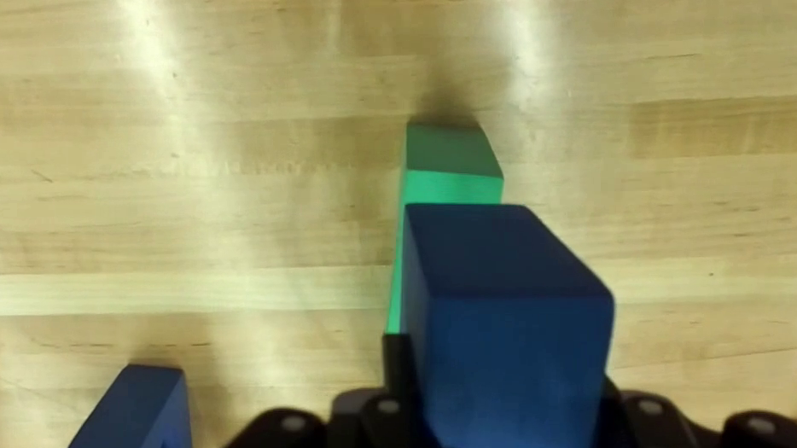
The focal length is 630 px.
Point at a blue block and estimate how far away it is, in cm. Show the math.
Location: (507, 301)
Endpoints: (415, 360), (605, 365)
Size in pixels = sqrt((605 - 415)^2 + (365 - 360)^2) = 190 px
Actual size ≈ 3.9 cm
Depth = focal length * actual size / size in pixels = 630 * 3.9 / 190 = 12.9 cm
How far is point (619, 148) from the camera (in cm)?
29.3
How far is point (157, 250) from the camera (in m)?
0.331
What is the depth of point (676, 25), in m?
0.266
